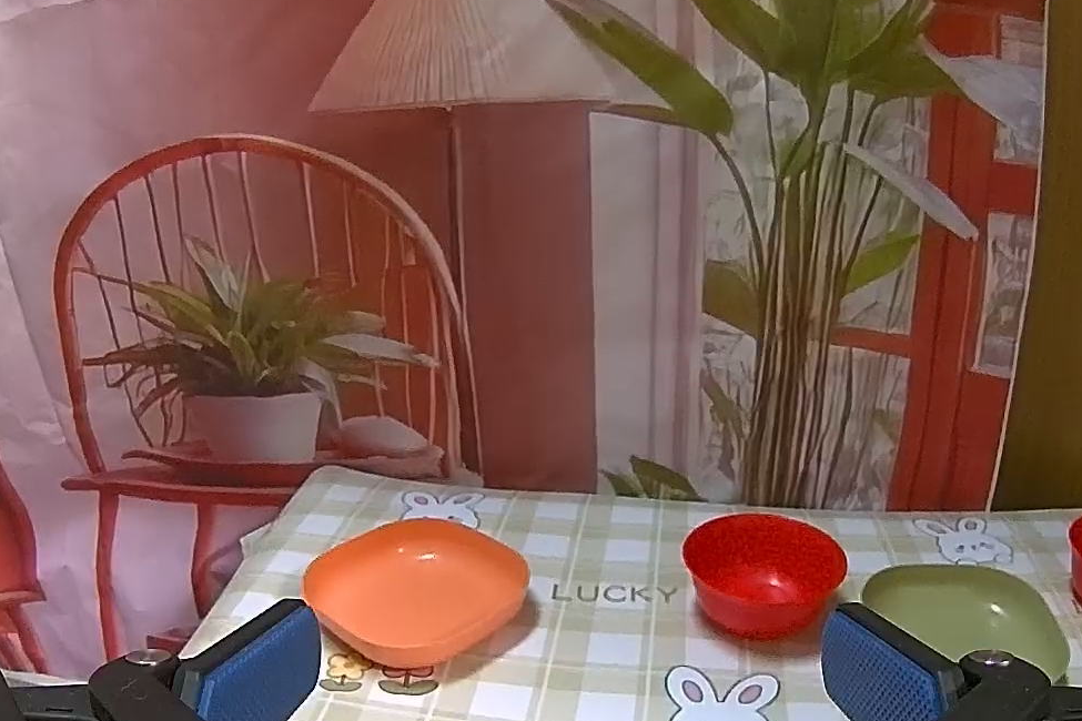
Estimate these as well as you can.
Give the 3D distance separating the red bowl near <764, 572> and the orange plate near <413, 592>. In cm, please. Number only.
25.4
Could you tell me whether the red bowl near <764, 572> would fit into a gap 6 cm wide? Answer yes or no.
no
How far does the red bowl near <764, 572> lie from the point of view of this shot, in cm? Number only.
58.8
